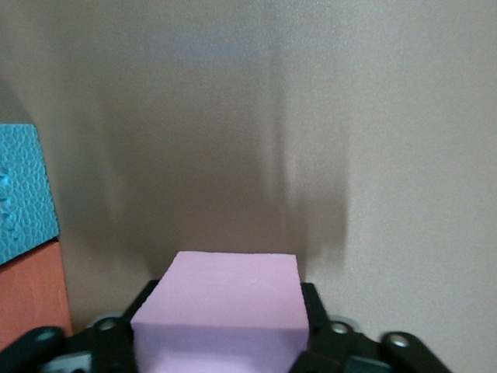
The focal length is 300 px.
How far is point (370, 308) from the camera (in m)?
0.16
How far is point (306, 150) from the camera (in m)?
0.15
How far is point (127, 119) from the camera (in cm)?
14.7
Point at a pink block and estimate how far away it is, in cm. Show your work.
Pixel: (223, 312)
Opposite edges: (137, 312), (305, 312)
Apparent size = 305 - 137 = 168 px
Actual size: about 6.3 cm
Depth = focal length * actual size / apparent size = 300 * 6.3 / 168 = 11.2 cm
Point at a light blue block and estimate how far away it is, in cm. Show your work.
Pixel: (28, 219)
Opposite edges: (29, 124), (29, 249)
Apparent size = 249 - 124 = 125 px
Actual size: about 6.1 cm
Depth = focal length * actual size / apparent size = 300 * 6.1 / 125 = 14.6 cm
